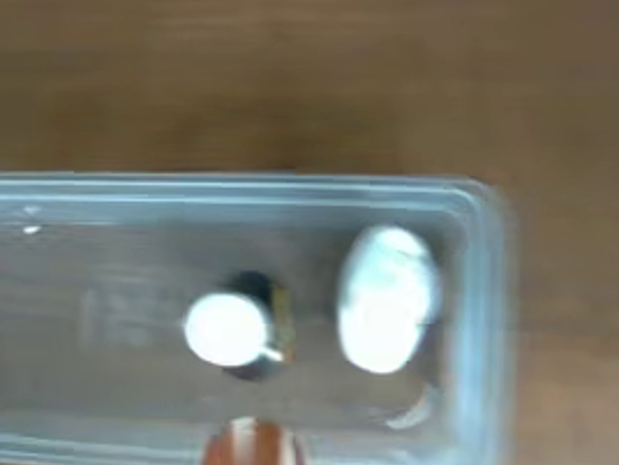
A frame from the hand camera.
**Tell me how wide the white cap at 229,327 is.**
3.5 centimetres

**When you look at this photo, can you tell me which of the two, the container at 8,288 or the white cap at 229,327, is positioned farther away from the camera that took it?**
the container

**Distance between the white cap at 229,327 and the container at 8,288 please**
19.5 centimetres

